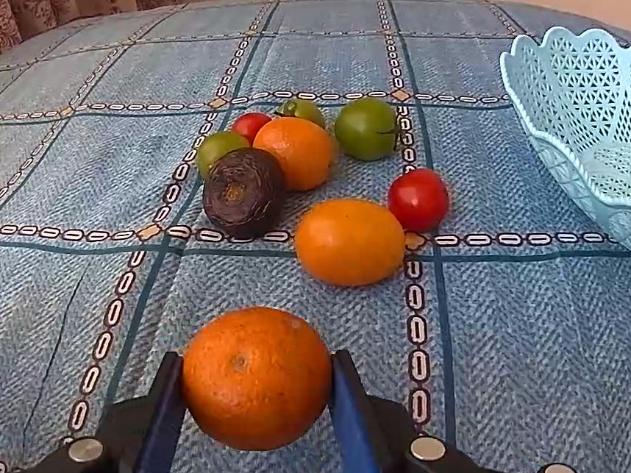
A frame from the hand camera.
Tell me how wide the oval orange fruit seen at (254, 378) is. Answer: Close to 3.7 cm.
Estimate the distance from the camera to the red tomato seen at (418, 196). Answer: 19.0 cm.
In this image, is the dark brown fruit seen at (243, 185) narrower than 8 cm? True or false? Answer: true
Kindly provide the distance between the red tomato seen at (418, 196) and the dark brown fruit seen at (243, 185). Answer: Roughly 7.9 cm.
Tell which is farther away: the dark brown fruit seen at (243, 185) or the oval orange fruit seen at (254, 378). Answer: The dark brown fruit, by depth.
